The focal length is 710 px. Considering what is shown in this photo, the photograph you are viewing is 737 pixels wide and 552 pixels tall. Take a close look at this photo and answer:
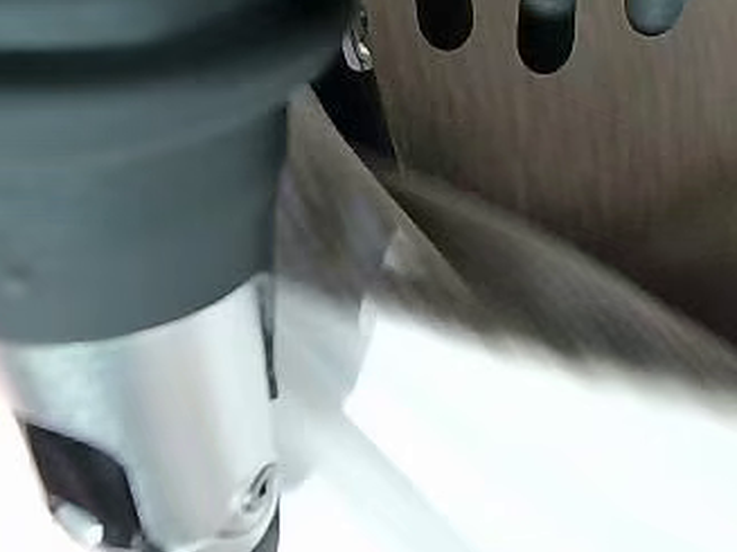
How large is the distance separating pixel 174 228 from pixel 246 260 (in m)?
0.011

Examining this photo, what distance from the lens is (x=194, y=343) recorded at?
0.090 m

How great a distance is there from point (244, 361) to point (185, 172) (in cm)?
3.0

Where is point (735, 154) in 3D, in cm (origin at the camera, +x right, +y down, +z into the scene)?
(10.9, -3.6, 19.8)

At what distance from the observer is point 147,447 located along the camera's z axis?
0.317ft

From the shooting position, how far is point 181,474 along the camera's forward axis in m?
0.101

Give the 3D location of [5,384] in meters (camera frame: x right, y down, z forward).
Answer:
(-0.044, 0.013, 0.094)

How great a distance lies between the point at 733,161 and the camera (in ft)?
0.645

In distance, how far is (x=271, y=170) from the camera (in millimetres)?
85

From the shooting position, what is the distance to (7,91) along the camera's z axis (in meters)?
0.063

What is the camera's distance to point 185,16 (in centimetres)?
6.4

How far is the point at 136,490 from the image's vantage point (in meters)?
0.101

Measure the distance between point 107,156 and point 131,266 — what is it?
0.049 feet

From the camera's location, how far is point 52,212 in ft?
0.240

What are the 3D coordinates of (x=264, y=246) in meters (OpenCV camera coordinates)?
(-0.013, -0.004, 0.090)

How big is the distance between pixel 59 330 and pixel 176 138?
2.9 centimetres
